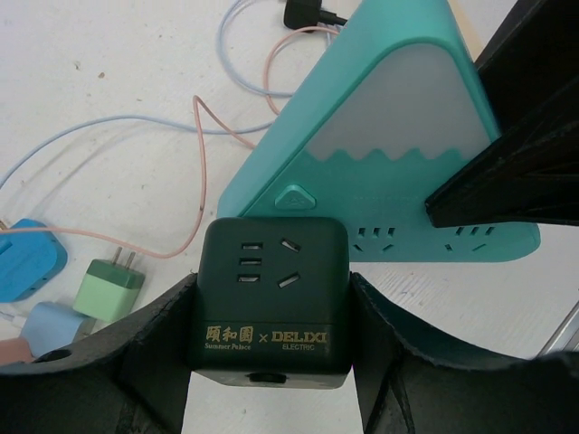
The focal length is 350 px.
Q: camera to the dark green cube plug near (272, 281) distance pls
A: 0.122 meters
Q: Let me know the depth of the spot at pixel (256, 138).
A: 0.346 meters
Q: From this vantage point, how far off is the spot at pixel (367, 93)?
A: 0.097 meters
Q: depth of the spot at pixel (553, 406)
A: 0.035 meters
